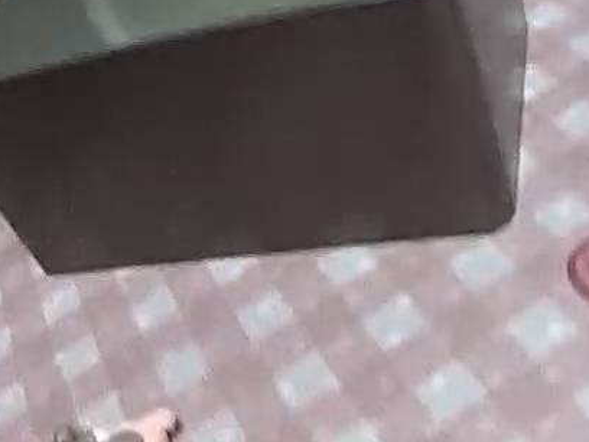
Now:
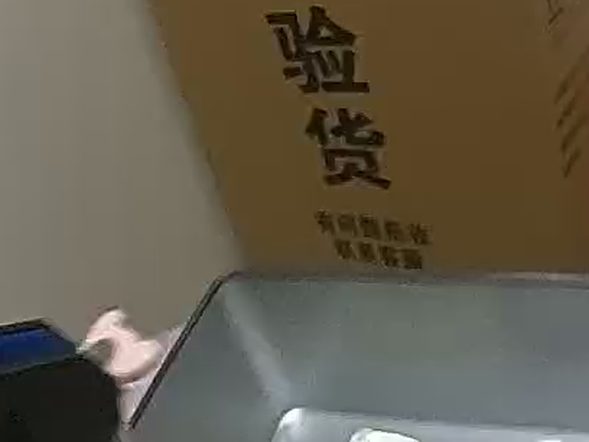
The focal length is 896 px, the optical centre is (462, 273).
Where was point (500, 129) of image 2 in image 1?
out of view
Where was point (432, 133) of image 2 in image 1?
out of view
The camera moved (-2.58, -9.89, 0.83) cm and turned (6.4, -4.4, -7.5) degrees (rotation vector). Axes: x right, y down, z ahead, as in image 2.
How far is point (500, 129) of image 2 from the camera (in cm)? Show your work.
Match in image 1: out of view, so can't triangulate
Depth by eye ~ 89.3 cm
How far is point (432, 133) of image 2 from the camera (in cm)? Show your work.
Match in image 1: out of view, so can't triangulate
Depth by eye ~ 92.8 cm
